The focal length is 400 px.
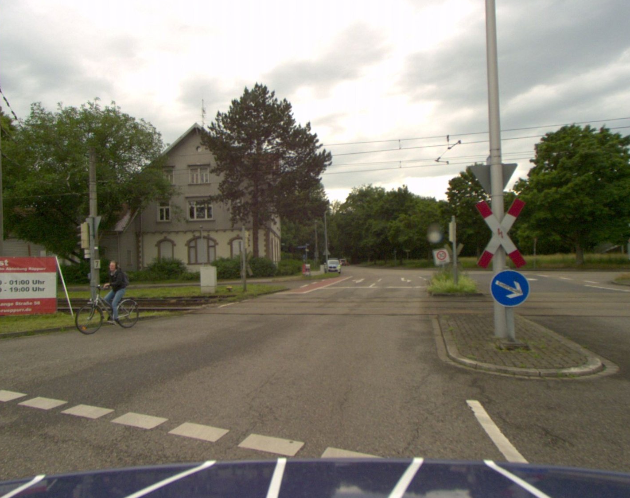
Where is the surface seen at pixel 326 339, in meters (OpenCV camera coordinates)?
(0.19, 1.91, 8.56)

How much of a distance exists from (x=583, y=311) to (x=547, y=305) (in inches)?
66.6

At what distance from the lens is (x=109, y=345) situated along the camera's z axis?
8007mm

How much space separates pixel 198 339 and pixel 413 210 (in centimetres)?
6425

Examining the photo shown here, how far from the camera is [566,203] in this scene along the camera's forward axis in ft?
121

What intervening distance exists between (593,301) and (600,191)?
26.7 meters

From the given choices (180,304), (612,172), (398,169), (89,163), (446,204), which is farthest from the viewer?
(446,204)

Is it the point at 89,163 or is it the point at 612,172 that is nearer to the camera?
the point at 89,163

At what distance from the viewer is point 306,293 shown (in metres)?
20.7

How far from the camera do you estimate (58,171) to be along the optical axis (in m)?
28.4

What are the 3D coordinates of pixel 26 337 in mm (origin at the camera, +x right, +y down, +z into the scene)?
(-6769, 2057, 8816)

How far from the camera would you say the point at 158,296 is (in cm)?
2011

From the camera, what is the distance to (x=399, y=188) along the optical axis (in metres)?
71.6

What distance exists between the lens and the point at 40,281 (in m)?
11.6

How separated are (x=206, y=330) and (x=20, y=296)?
6226 millimetres

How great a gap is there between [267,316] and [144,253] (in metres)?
29.9

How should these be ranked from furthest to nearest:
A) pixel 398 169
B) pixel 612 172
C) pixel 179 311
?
pixel 612 172
pixel 398 169
pixel 179 311

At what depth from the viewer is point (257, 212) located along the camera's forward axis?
105ft

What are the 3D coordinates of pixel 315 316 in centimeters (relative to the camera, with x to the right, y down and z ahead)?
(-7, 214, 1287)

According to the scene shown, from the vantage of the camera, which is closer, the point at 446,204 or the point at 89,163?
the point at 89,163

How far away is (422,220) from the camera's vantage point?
60709mm

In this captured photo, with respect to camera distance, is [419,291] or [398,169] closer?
[398,169]

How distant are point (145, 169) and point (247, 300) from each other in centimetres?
1973
